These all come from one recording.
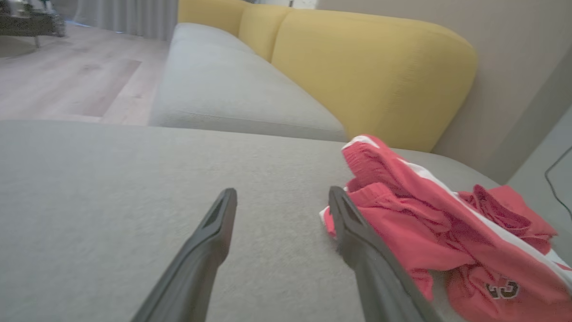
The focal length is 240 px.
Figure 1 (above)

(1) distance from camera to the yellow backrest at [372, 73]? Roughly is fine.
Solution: 70 cm
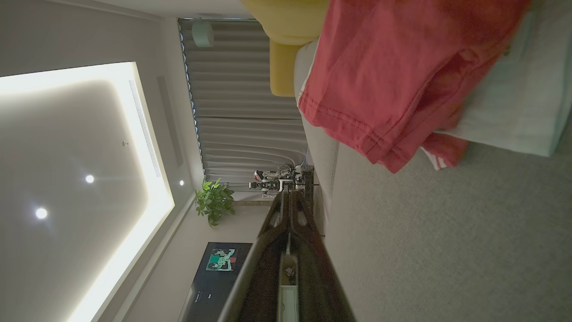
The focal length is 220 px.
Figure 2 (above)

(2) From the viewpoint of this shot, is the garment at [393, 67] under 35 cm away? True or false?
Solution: true
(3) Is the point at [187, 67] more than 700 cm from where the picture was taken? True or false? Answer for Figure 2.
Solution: false
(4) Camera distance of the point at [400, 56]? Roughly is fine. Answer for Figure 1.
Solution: 63 cm
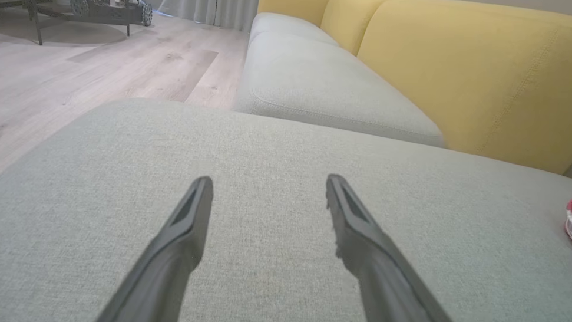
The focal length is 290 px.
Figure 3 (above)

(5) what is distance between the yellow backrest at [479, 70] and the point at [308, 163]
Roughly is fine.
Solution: 63 cm
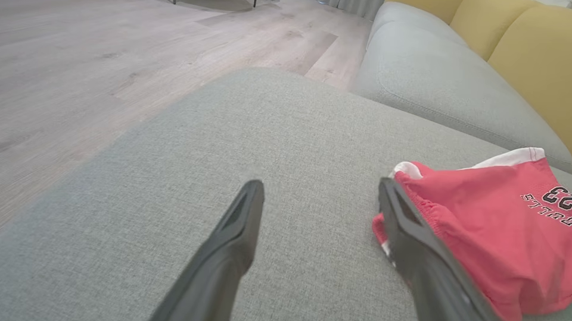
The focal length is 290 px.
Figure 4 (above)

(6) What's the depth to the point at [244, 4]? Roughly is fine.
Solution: 218 cm
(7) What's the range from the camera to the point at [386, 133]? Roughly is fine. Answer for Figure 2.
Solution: 16 cm
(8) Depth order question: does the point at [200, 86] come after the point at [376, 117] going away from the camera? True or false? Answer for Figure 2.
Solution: true
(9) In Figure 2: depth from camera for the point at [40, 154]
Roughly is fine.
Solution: 134 cm
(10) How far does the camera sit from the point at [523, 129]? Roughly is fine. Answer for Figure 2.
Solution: 11 cm
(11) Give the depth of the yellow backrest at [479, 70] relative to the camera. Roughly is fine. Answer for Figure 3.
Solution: 74 cm
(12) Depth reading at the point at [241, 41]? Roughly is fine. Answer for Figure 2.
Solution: 305 cm
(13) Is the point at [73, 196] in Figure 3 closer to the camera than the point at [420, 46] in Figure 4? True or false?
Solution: true
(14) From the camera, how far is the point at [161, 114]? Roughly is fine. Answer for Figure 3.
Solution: 43 cm
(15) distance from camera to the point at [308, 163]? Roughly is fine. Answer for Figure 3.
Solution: 38 cm
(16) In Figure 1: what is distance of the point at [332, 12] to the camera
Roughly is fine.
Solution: 98 cm
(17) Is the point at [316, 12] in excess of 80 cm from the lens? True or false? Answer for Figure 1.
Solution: true
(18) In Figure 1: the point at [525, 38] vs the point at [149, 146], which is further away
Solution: the point at [525, 38]
